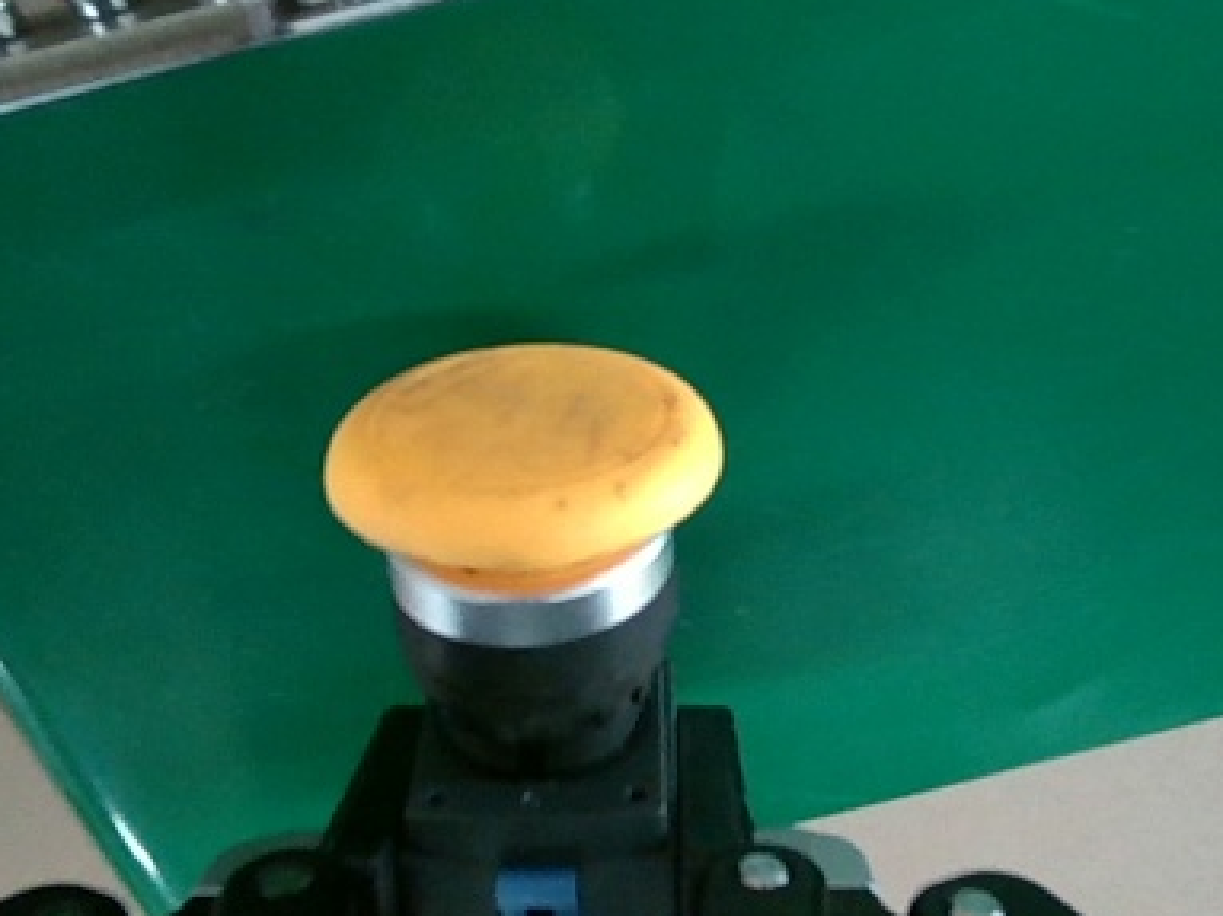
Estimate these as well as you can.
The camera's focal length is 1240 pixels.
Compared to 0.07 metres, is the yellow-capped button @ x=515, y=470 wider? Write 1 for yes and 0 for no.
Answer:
0
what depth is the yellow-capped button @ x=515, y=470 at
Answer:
127 millimetres.
